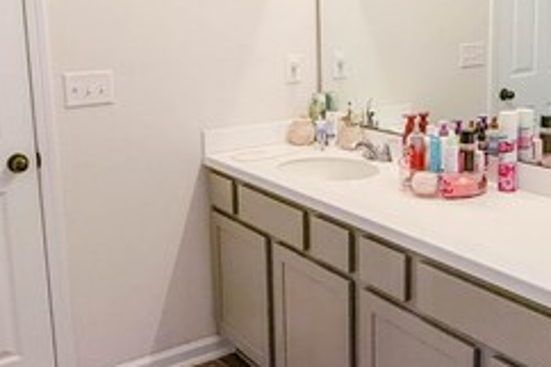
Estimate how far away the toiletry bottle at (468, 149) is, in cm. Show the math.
Edge pixels: (467, 126), (467, 173)
True span ≈ 13.8 cm
Span in pixels = 173 − 126 = 47 px
Focal length ≈ 690 px
Distance from the camera = focal length × true span / span in pixels = 690 × 13.8 / 47 = 202.6 cm
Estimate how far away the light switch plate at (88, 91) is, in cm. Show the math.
Edge pixels: (62, 88), (114, 88)
True span ≈ 18.0 cm
Span in pixels = 114 − 62 = 52 px
Distance from the camera = focal length × true span / span in pixels = 690 × 18.0 / 52 = 238.8 cm
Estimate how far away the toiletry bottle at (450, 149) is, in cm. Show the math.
Edge pixels: (451, 130), (451, 174)
True span ≈ 13.8 cm
Span in pixels = 174 − 130 = 44 px
Distance from the camera = focal length × true span / span in pixels = 690 × 13.8 / 44 = 216.4 cm
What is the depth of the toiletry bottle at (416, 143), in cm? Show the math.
Edge pixels: (417, 114), (416, 172)
True span ≈ 18.3 cm
Span in pixels = √((417 − 416)² + (172 − 114)²) = 58 px
Distance from the camera = focal length × true span / span in pixels = 690 × 18.3 / 58 = 217.7 cm
